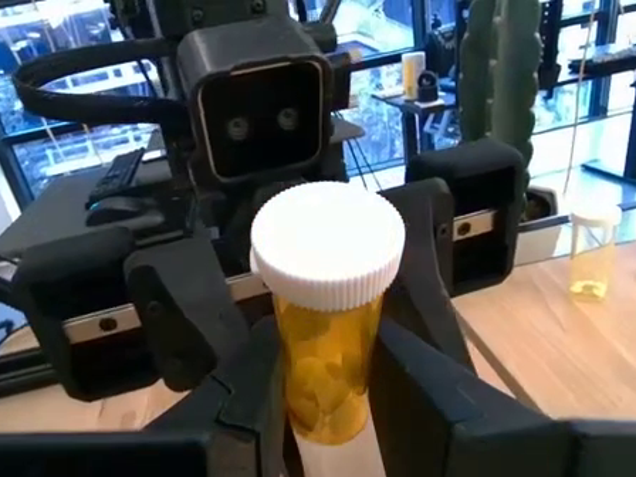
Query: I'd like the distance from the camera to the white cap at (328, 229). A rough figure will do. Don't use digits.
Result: eight centimetres
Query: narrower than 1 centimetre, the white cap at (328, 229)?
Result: no
